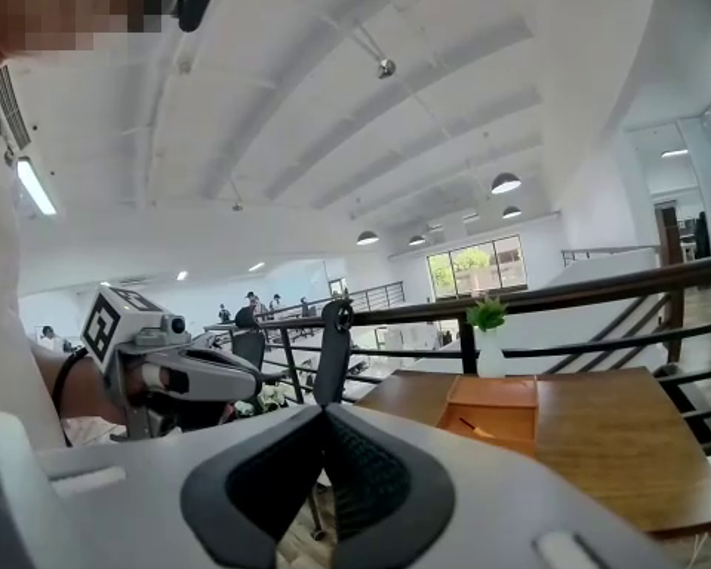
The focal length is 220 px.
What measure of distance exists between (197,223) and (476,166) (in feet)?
20.99

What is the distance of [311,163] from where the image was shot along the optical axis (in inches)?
156.19

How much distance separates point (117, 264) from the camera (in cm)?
298.7

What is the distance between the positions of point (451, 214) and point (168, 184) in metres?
7.08

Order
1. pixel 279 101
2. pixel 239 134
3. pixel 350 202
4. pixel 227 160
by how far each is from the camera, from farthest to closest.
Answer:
pixel 350 202 > pixel 227 160 > pixel 239 134 > pixel 279 101

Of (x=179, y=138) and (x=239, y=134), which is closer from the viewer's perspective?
(x=179, y=138)

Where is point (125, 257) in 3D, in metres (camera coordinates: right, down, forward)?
(-4.462, -0.627, 3.084)

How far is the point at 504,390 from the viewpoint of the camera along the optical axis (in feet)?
1.88

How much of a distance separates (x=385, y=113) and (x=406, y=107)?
344mm

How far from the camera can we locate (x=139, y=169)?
218.5cm

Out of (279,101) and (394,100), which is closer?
(279,101)

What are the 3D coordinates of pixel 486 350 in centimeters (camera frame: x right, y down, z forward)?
(48.4, 23.3, 75.7)

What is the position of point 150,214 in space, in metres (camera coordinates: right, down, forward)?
(-3.995, -1.486, 3.312)

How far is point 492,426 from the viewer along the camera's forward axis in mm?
501

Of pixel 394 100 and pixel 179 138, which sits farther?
pixel 394 100

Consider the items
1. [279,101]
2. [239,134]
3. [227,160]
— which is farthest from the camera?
[227,160]

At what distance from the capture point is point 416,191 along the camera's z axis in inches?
211.55

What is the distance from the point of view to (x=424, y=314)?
40.03 inches

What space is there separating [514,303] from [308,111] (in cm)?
359.3

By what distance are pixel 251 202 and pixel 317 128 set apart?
242.8cm

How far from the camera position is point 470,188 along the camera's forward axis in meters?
5.67

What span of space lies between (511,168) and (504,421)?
6496mm

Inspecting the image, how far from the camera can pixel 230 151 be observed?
10.114 feet
